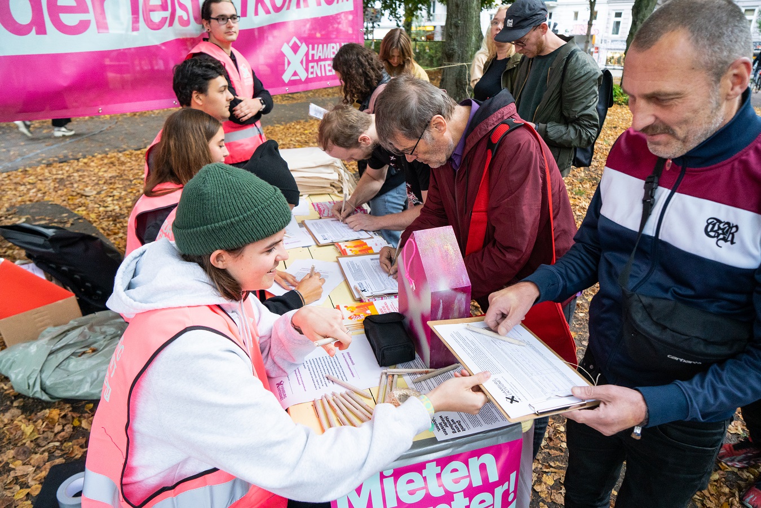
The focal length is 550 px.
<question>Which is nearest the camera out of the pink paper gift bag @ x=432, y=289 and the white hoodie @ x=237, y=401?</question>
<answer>The white hoodie</answer>
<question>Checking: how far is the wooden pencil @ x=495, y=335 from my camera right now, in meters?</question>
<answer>Approximately 1.168 m</answer>
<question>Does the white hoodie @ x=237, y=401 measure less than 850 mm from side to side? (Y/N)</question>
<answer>Y</answer>
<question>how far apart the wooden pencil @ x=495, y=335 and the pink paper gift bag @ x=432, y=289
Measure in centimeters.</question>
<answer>Approximately 16.5 cm</answer>
